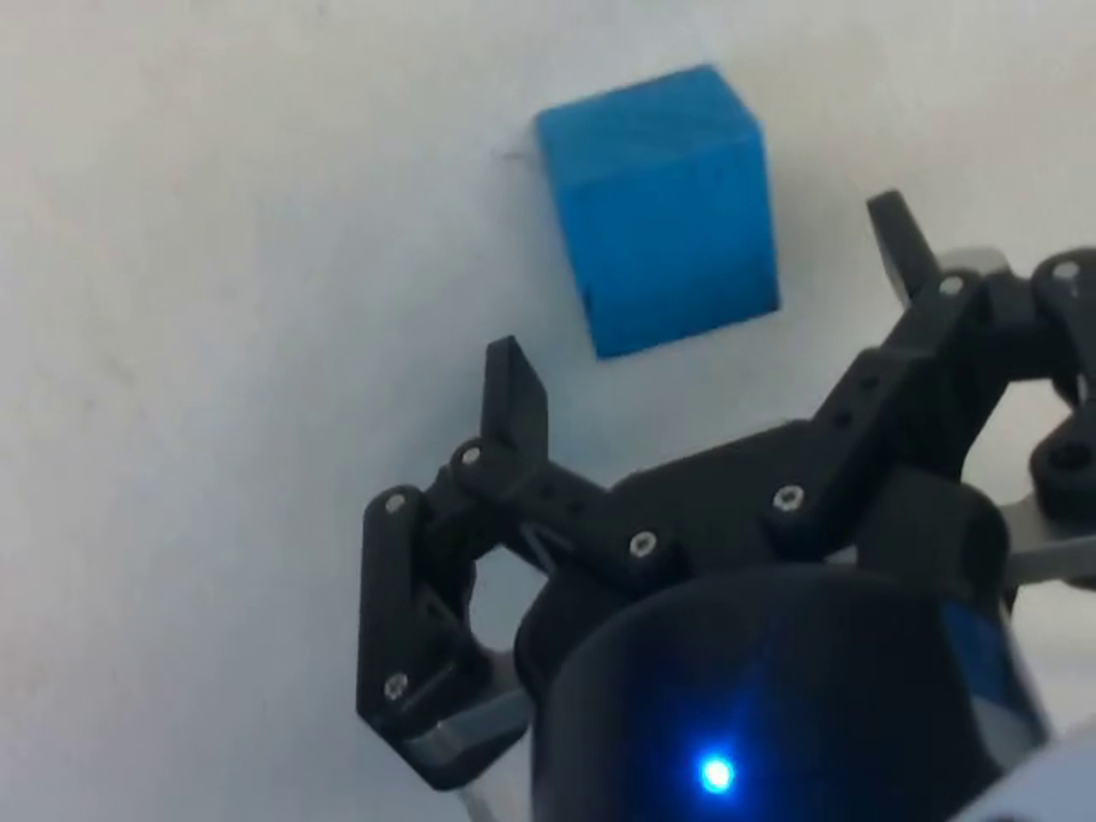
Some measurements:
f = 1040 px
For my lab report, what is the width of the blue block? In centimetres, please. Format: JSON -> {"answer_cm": 4.8}
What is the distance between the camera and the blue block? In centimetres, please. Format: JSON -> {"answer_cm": 23.7}
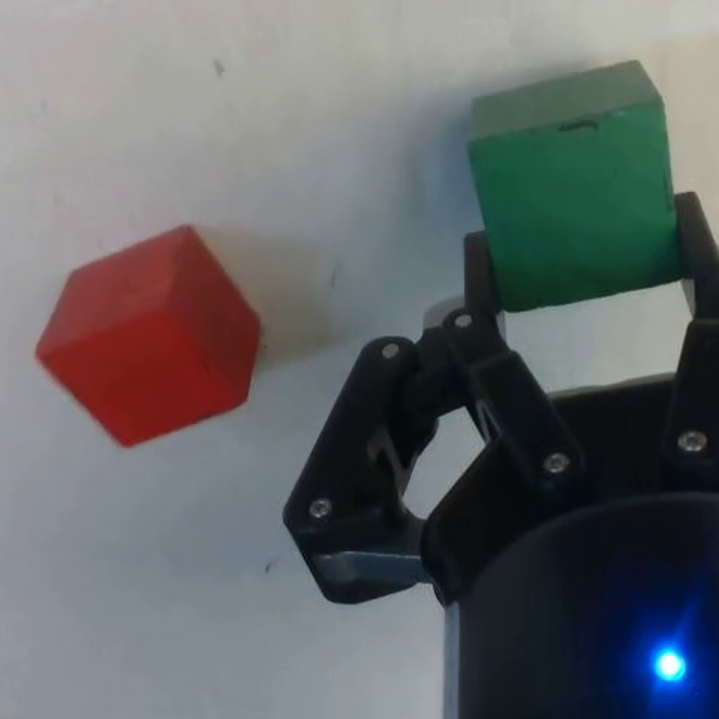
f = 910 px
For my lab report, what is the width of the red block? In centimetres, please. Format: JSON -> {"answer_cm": 7.0}
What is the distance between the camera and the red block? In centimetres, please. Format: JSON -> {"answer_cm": 28.9}
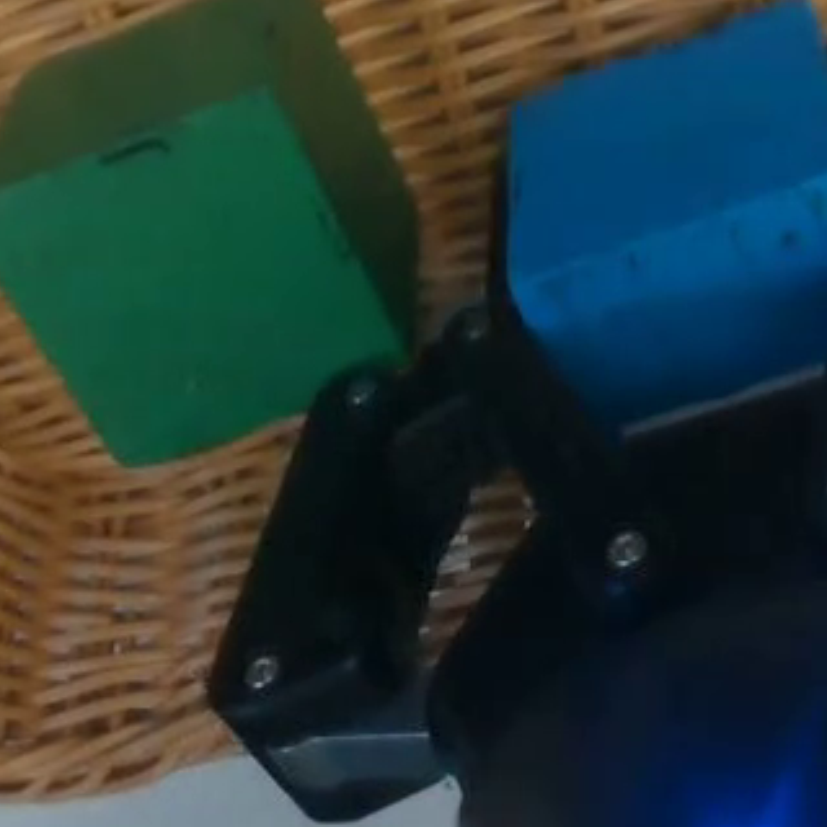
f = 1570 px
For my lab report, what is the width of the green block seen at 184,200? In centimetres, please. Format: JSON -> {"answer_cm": 6.4}
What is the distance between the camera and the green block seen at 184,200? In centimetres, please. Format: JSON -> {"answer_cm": 21.3}
